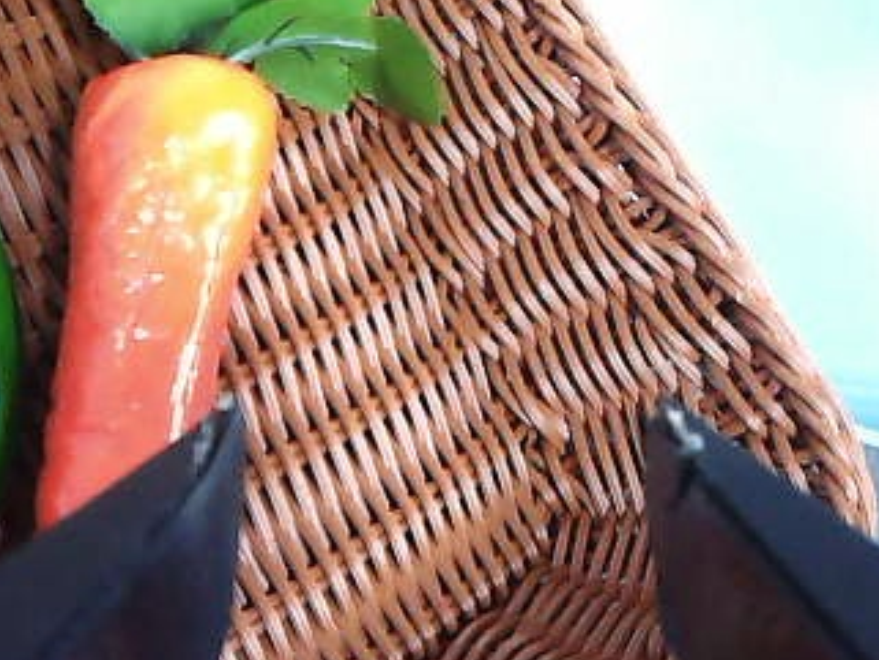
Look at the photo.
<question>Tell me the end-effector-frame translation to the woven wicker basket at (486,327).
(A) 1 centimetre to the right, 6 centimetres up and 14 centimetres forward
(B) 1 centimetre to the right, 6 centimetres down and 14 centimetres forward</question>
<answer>B</answer>
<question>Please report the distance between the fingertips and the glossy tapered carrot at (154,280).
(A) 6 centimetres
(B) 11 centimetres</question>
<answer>B</answer>
